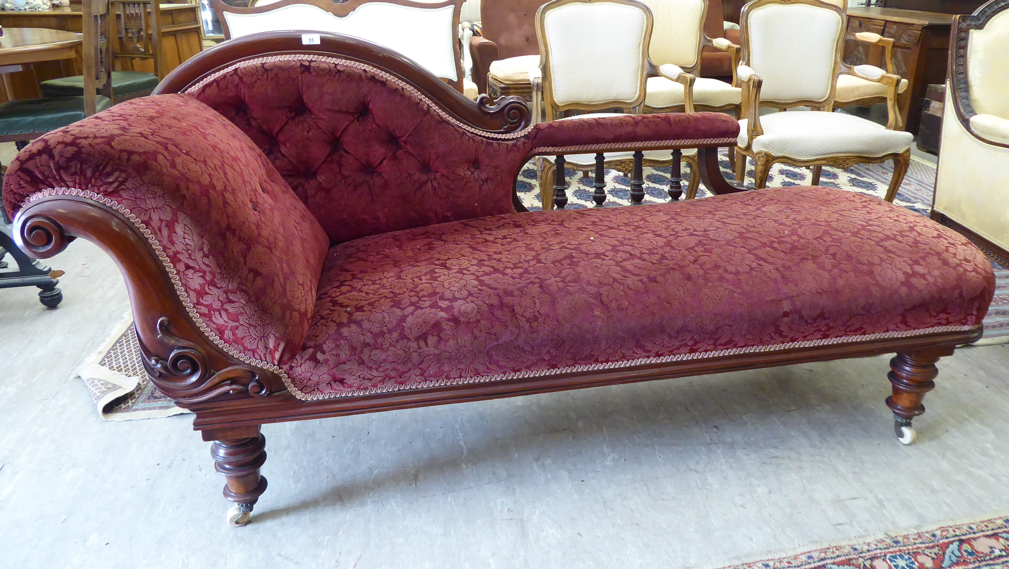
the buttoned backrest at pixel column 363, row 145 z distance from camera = 184 centimeters
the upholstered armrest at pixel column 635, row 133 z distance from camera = 194 centimeters
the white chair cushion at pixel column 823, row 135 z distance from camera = 279 centimeters
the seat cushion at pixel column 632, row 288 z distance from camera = 153 centimeters
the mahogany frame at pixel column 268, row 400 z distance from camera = 146 centimeters
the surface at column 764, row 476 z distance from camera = 165 centimeters
